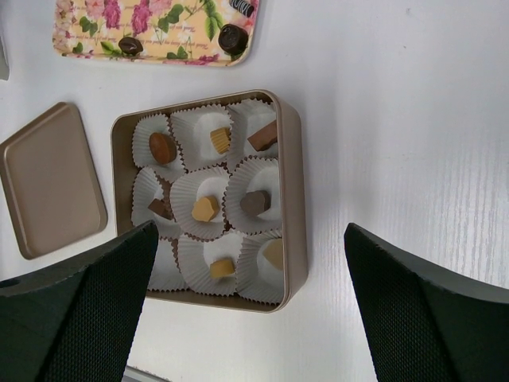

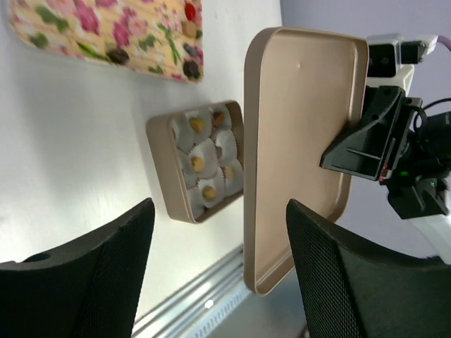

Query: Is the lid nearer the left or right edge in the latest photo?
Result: right
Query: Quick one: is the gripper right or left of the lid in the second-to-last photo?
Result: right
